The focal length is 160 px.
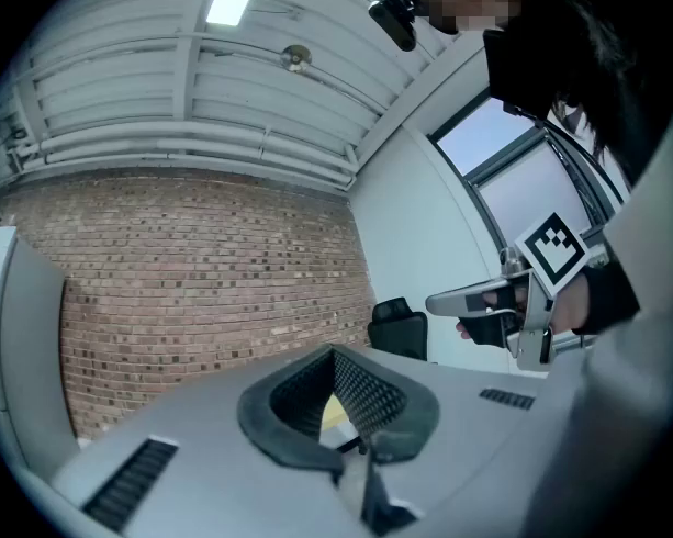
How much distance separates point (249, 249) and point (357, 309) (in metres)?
1.087

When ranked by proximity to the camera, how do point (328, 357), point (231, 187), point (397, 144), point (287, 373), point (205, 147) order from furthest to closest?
point (397, 144) > point (231, 187) > point (205, 147) > point (328, 357) > point (287, 373)

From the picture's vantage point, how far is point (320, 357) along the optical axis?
91 millimetres

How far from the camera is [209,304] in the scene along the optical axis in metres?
0.919

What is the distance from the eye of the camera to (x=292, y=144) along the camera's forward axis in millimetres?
1244

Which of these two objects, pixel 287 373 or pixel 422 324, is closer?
pixel 287 373

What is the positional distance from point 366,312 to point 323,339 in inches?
21.03

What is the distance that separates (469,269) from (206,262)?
190.1cm

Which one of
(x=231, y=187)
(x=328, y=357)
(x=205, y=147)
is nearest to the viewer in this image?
(x=328, y=357)

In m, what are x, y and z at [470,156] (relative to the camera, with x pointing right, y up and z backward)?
(1.210, 1.002, -1.082)

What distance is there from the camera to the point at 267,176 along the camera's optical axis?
1.535 m

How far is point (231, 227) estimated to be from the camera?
1172mm

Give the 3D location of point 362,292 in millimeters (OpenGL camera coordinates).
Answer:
(268, -240, -1668)

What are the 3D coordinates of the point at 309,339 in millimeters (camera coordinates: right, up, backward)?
(-208, -545, -1208)

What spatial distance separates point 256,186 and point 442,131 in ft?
6.418

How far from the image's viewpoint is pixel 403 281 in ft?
4.959

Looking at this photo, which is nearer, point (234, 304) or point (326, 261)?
point (234, 304)

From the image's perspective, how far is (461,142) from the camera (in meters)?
1.112

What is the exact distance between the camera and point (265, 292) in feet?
3.799

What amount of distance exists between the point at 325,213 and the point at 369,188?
626 millimetres

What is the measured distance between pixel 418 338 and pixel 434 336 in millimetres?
152

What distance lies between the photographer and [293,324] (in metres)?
1.190

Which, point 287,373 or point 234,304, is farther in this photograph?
point 234,304
